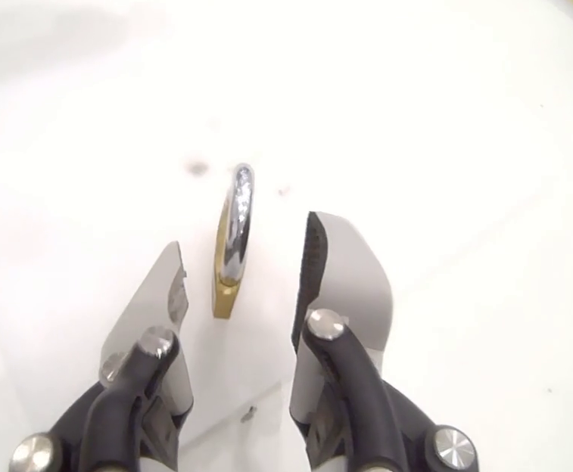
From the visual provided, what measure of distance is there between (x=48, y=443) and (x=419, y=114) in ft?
0.874

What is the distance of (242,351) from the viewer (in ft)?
0.534

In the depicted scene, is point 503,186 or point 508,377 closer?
point 508,377

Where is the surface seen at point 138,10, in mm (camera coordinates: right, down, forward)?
(-107, -163, 259)

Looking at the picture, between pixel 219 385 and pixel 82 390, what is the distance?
5.7 cm

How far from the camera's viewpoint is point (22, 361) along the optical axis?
140 millimetres

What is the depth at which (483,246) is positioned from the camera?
21.6 cm

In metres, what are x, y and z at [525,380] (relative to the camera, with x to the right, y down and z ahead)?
(0.120, 0.073, 0.185)

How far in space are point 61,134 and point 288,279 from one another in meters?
0.151

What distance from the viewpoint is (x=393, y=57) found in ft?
0.920

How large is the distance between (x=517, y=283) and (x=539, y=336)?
0.098 ft

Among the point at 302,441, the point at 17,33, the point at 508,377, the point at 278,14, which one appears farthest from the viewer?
the point at 278,14

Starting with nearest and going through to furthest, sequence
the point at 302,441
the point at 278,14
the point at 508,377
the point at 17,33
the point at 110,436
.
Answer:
1. the point at 110,436
2. the point at 302,441
3. the point at 508,377
4. the point at 17,33
5. the point at 278,14

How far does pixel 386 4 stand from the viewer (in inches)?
12.19

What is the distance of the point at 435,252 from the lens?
0.209 metres

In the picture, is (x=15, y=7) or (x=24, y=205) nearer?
(x=24, y=205)

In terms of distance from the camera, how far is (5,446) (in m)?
0.125

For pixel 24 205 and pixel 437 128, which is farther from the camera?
pixel 437 128

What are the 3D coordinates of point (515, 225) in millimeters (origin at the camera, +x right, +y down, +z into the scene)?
(137, -6, 226)

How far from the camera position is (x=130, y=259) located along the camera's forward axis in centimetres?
17.0

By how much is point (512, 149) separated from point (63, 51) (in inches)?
12.02

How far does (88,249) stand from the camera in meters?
0.168

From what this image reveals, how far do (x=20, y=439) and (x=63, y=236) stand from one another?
0.090 meters
